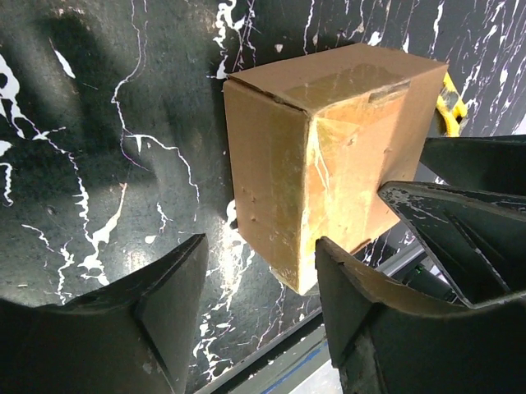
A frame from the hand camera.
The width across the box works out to 117 millimetres.
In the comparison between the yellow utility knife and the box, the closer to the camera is the box.
